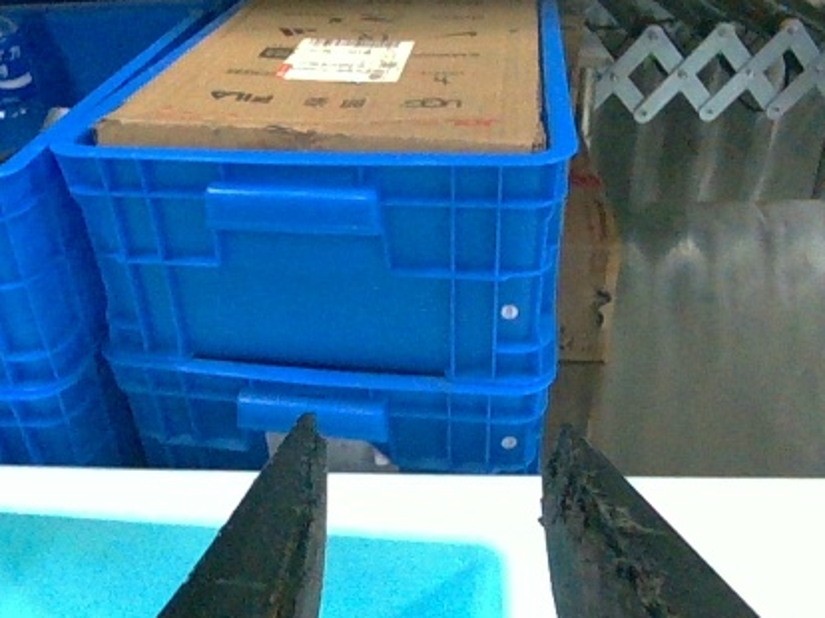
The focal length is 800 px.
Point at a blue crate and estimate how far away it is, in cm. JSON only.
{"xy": [337, 262], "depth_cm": 49.6}
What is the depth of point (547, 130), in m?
0.494
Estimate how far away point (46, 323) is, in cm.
52.4
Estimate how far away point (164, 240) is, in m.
0.508
